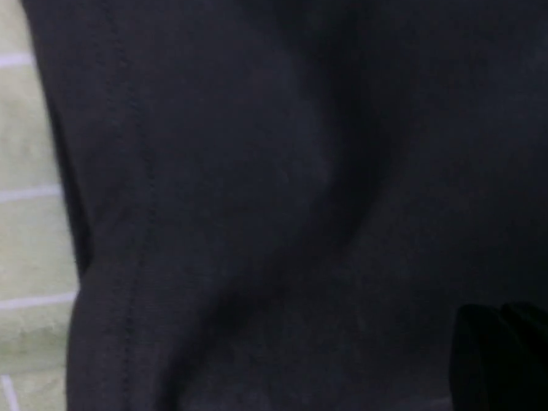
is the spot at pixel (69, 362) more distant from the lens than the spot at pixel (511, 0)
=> Yes.
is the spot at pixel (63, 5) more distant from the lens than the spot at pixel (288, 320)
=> No.
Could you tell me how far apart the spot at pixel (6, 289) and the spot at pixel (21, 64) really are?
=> 0.072 meters.
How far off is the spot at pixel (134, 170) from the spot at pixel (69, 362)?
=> 0.070 meters.
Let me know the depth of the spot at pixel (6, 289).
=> 0.182 meters.
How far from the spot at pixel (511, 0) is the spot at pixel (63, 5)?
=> 0.129 meters.
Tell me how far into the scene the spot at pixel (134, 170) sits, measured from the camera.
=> 0.174 meters.
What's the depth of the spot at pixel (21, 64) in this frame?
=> 0.163 meters.
